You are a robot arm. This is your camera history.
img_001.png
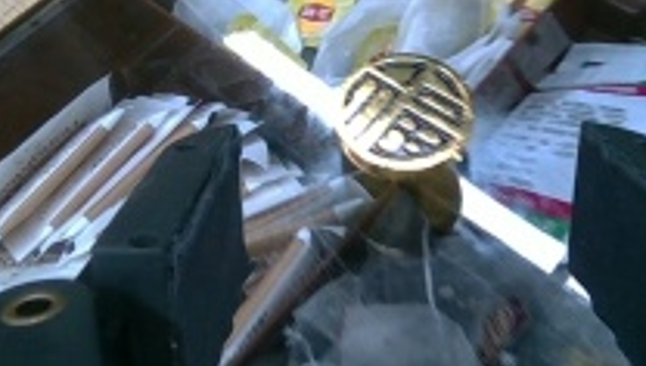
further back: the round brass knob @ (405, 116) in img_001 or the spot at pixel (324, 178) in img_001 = The spot at pixel (324, 178) in img_001
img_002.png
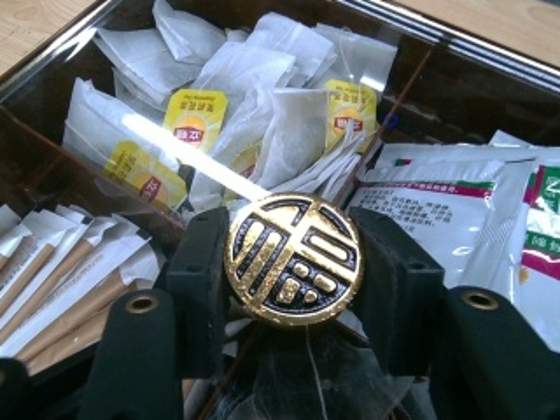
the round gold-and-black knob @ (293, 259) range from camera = 9 cm
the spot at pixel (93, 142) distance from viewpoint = 15 cm
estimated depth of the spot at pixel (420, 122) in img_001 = 15 cm
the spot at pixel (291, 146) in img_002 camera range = 15 cm
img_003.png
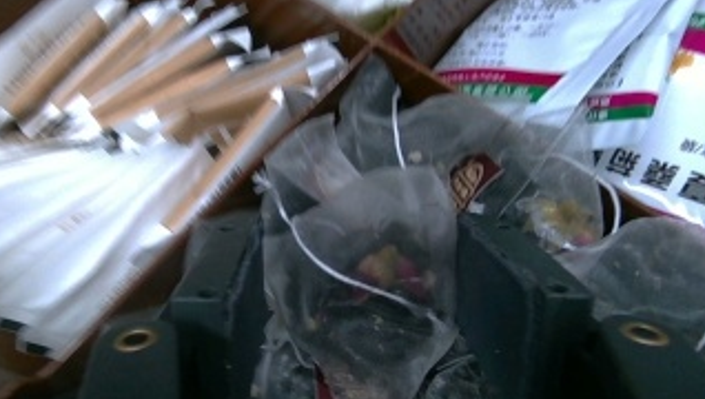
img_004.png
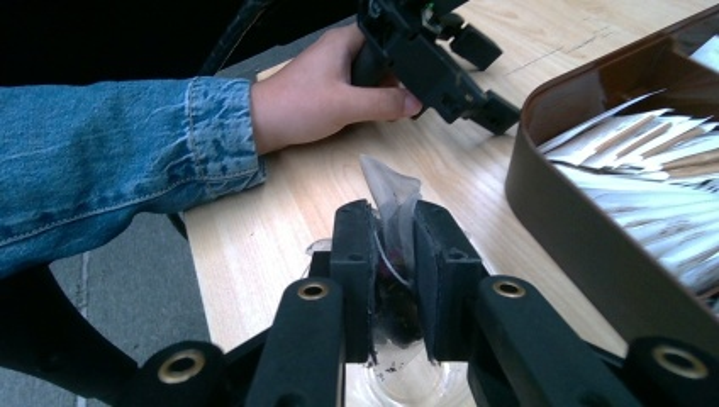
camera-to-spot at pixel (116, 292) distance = 120 cm
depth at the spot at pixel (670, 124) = 21 cm
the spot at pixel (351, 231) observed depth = 9 cm
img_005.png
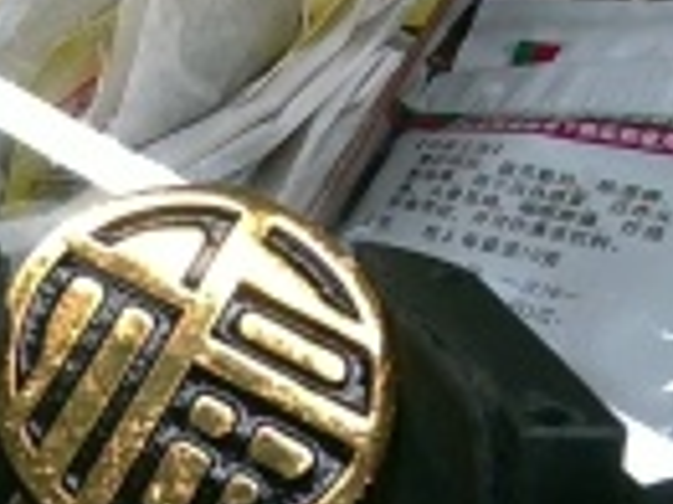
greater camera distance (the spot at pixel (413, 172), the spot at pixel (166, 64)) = The spot at pixel (413, 172)
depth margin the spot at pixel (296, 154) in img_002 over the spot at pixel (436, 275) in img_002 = 8 cm
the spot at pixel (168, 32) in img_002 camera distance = 17 cm
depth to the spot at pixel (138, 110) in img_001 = 23 cm
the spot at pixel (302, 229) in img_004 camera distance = 26 cm
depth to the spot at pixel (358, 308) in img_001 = 16 cm
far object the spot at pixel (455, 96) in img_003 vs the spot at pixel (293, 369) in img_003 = The spot at pixel (455, 96) in img_003
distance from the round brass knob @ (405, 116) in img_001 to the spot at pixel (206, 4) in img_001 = 11 cm
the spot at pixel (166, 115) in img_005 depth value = 14 cm
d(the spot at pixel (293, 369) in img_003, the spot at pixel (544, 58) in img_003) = 11 cm
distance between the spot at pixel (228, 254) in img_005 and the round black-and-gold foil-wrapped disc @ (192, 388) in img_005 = 1 cm
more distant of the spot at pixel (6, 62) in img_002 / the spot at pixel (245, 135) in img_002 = The spot at pixel (6, 62) in img_002
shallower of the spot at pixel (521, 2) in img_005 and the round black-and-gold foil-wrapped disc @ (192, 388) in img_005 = The round black-and-gold foil-wrapped disc @ (192, 388) in img_005
